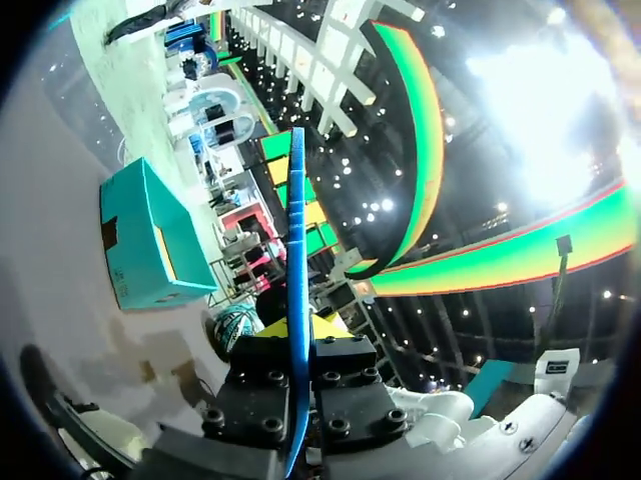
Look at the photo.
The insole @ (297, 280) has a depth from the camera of 8 centimeters.
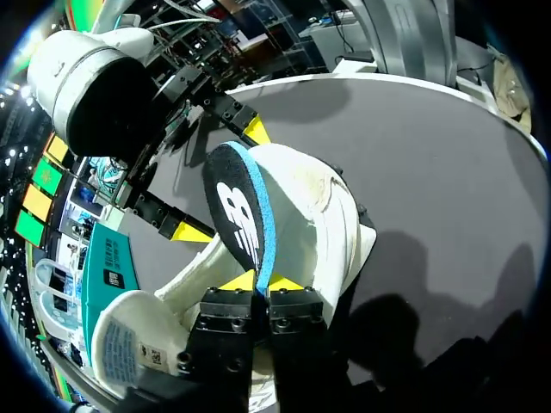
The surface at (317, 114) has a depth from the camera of 26 centimeters.
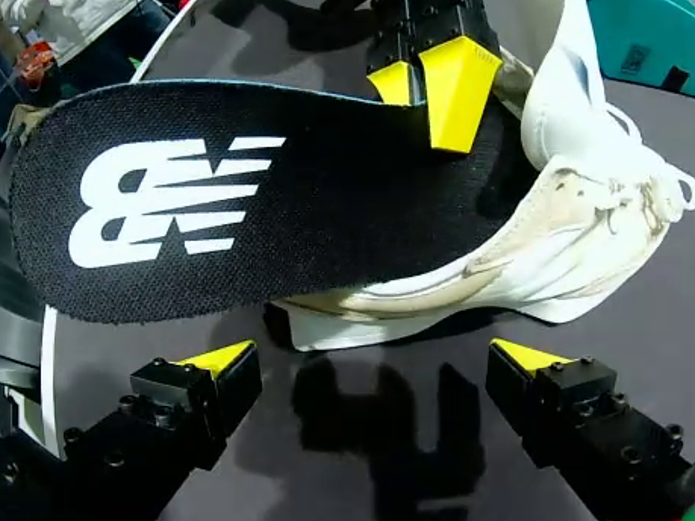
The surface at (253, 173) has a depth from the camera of 7 centimeters.
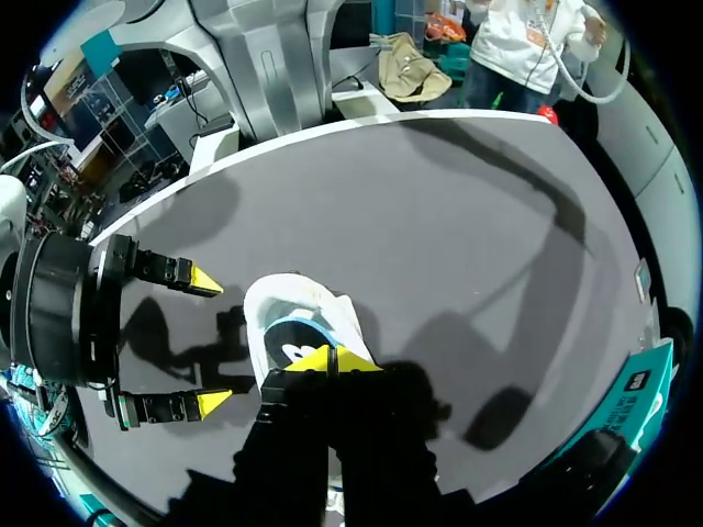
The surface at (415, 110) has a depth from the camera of 121 centimeters.
